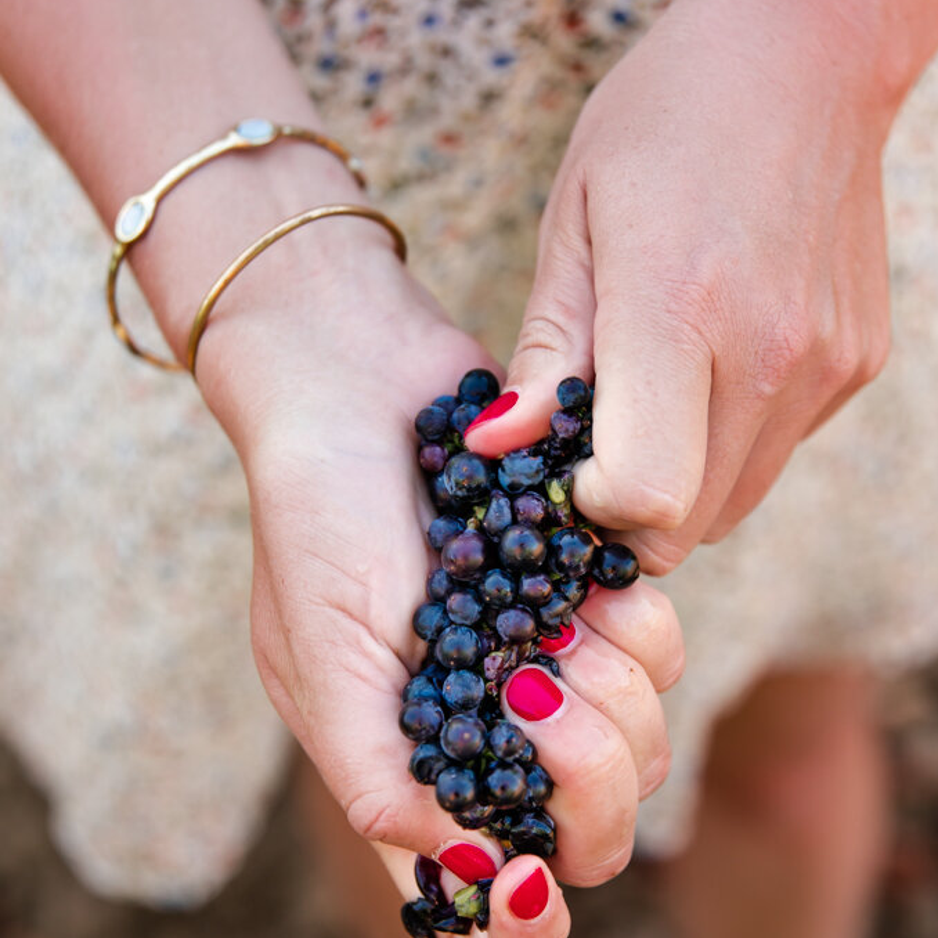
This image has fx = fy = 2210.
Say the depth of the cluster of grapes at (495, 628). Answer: Relative to the camera, the cluster of grapes at (495, 628) sits at a depth of 0.492 metres.
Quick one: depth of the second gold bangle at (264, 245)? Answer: From the lens, the second gold bangle at (264, 245) is about 0.527 metres away.
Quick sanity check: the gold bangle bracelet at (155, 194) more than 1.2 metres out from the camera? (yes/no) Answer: No.
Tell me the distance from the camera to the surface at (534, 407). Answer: From the viewpoint of this photo, the surface at (534, 407) is 0.500 metres away.
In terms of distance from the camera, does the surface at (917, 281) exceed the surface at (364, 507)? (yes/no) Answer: Yes.
